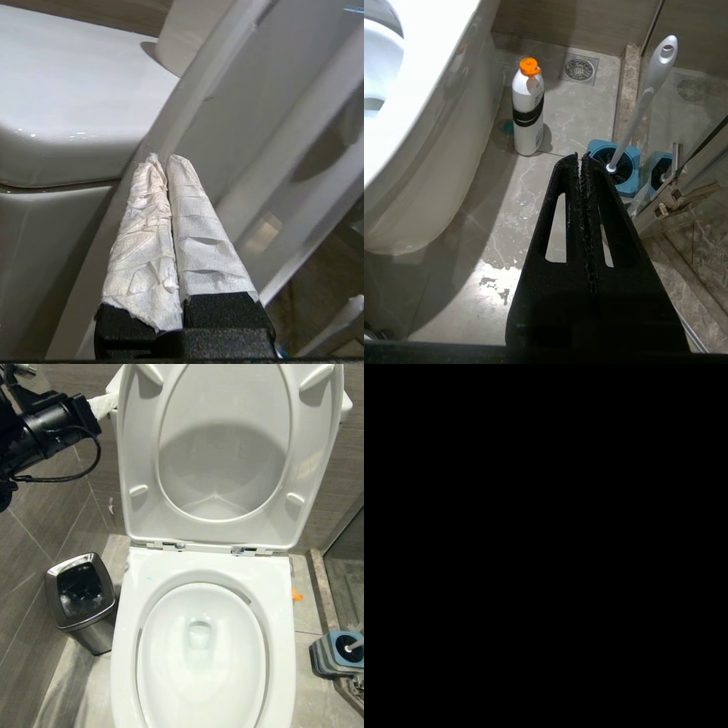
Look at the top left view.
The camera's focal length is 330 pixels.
For pixel column 344, row 183 and pixel column 67, row 267, which is farther from the camera?
Answer:
Pixel column 67, row 267.
Estimate depth: the tank at column 36, row 101. Use cm.
Answer:
14.5 cm.
Which one is more distant from the lens: pixel column 346, row 136 or pixel column 102, row 200?
Answer:
Pixel column 102, row 200.
How far away does pixel column 47, row 77 sit from the point where this was shot, in cm?
Answer:
16.9 cm.
Camera-to-pixel column 43, row 20 range, in cm?
Answer:
24.5 cm.
Give me the range from the camera to pixel column 265, row 34. Use cm.
Answer:
14.4 cm.
